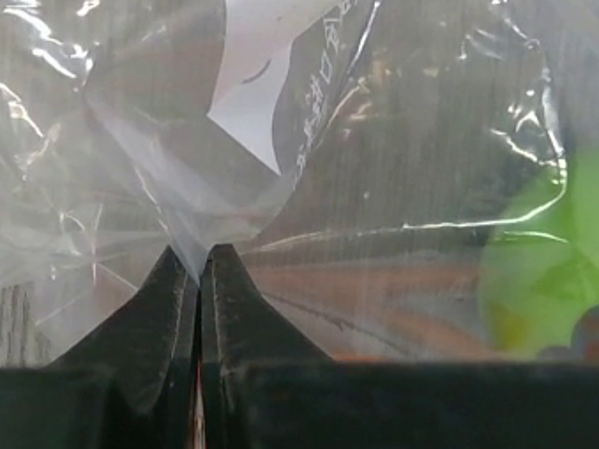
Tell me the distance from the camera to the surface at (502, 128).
20.8 centimetres
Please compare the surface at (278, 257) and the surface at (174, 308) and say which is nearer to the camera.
The surface at (174, 308)
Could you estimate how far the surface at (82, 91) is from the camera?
18.3 centimetres
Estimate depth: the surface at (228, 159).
19.4 centimetres
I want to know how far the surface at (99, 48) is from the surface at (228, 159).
4.7 centimetres
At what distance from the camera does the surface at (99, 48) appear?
18.4 centimetres
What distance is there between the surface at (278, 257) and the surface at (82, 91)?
7.3 centimetres
